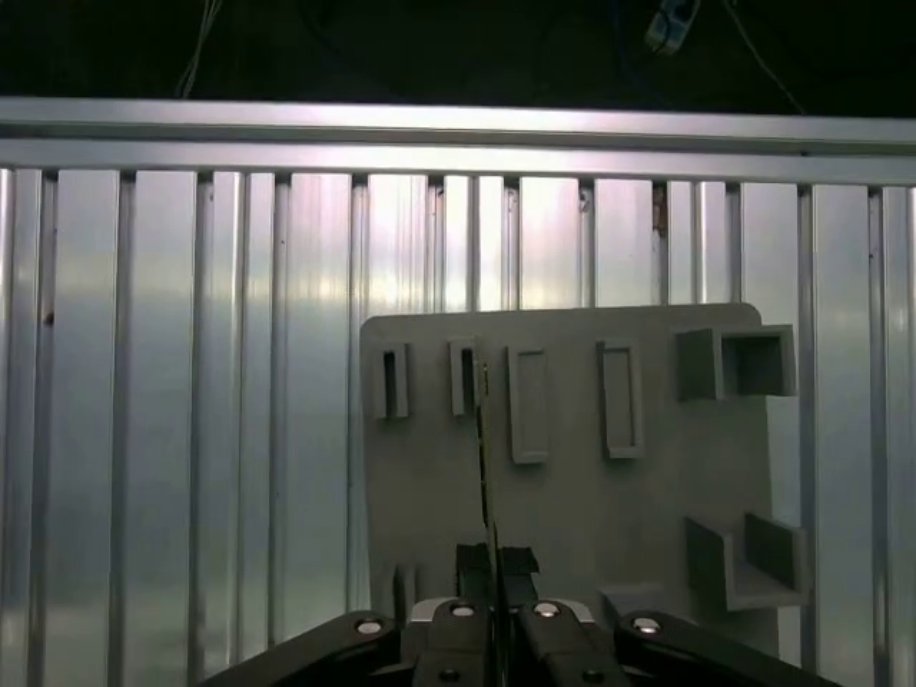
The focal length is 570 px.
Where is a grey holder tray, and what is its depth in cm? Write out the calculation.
Position in the image: (627, 411)
Endpoints: (366, 489), (768, 476)
Apparent size = sqrt((768 - 366)**2 + (489 - 476)**2) = 402 px
Physical size ~ 20.5 cm
Depth = focal length * physical size / apparent size = 570 * 20.5 / 402 = 29.1 cm
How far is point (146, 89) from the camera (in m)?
1.096
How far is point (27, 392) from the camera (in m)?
0.285
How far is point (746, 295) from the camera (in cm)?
30.0
